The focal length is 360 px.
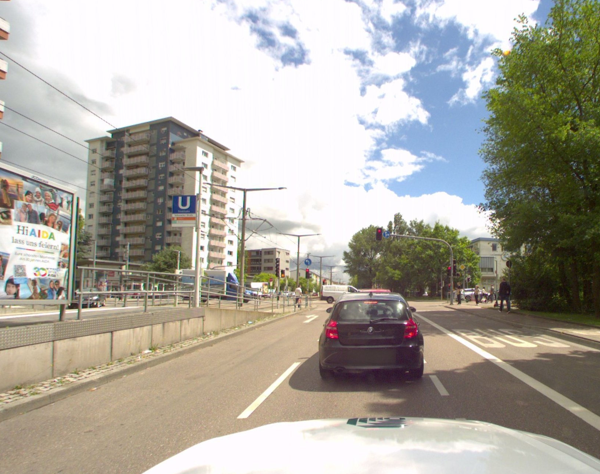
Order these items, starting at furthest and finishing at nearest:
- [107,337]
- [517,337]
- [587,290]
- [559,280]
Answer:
1. [559,280]
2. [587,290]
3. [517,337]
4. [107,337]

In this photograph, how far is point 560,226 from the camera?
1212cm

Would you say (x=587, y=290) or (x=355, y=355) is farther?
(x=587, y=290)

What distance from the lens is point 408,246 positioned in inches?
2302

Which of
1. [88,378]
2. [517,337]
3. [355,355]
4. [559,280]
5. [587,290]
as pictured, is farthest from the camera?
[559,280]

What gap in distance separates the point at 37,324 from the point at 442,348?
294 inches

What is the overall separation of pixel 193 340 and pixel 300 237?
148 ft

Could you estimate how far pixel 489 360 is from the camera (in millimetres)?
6253

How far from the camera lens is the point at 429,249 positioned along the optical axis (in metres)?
57.6

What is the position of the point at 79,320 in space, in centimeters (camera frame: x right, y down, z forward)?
(-363, 144, 682)

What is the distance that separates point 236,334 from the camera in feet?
37.9

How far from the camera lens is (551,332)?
9.44 meters

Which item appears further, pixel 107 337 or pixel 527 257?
pixel 527 257

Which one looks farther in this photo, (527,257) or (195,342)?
(527,257)

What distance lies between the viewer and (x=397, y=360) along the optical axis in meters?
4.94

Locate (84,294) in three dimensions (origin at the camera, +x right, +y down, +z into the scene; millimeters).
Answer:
(-3599, 1035, 6979)

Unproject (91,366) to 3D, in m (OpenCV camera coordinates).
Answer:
(-3.51, 2.26, 6.84)

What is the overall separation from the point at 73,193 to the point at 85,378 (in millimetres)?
2944

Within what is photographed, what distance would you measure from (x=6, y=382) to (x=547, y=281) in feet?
68.3

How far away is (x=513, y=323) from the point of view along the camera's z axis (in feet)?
40.5

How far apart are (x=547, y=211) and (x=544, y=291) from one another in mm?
6300

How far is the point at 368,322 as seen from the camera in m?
5.18

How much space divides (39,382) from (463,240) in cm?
5663
